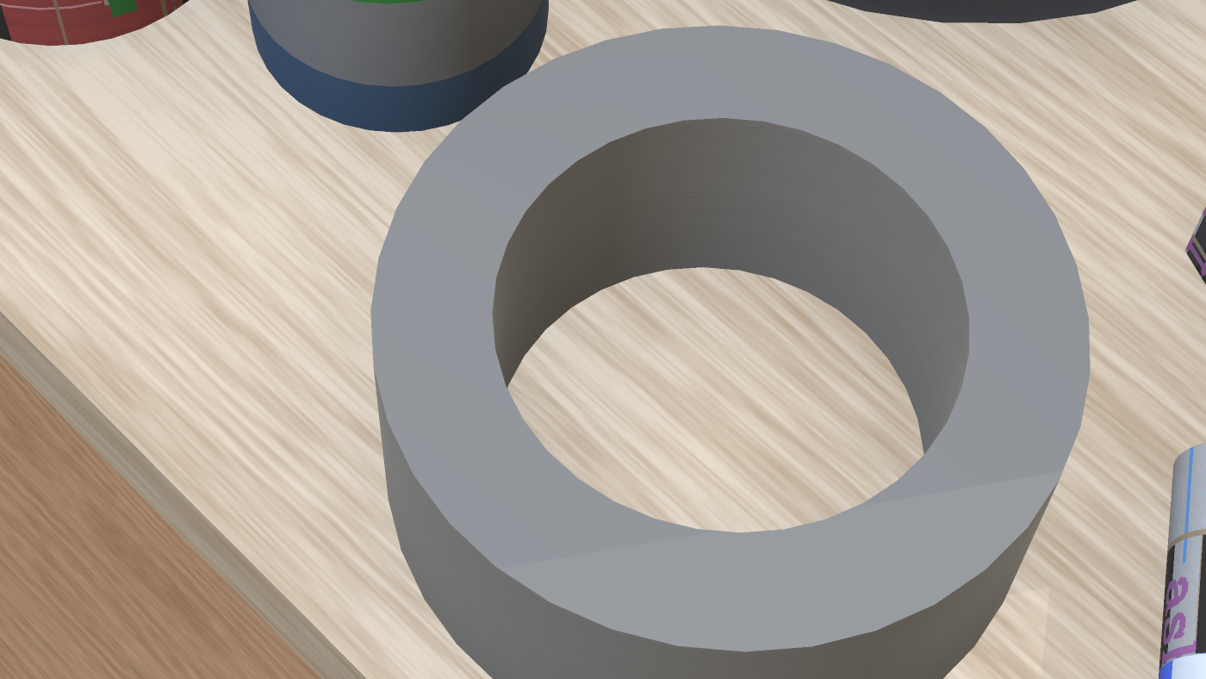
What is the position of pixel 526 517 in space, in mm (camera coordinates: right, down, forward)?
(-12, 27, 354)

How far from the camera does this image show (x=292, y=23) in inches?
16.75

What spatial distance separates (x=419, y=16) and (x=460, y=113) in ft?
0.11

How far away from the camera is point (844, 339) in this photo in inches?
16.78

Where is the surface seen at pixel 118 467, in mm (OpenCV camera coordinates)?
(-90, 24, 436)

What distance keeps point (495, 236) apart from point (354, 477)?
5.8 cm

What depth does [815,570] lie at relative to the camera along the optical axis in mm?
351

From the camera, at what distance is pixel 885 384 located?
1.384 feet

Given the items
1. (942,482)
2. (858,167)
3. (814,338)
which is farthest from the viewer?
(814,338)

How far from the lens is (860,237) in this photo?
40.6 cm

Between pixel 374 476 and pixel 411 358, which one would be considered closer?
pixel 411 358

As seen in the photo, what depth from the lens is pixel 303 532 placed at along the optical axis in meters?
0.40

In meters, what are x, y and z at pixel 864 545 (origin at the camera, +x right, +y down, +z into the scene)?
(0.039, 0.031, 0.353)

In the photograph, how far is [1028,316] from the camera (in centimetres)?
37.4

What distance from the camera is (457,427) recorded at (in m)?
0.36

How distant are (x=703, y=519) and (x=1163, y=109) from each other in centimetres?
12.7

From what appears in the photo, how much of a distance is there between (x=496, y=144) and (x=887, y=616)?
10.3 cm

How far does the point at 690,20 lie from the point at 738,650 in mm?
159

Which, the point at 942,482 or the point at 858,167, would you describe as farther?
the point at 858,167

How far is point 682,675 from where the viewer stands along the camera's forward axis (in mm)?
354

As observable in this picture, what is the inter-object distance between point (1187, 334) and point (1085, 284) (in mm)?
20

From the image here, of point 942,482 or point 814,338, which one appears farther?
point 814,338

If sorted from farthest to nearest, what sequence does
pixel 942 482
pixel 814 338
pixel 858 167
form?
pixel 814 338 > pixel 858 167 > pixel 942 482
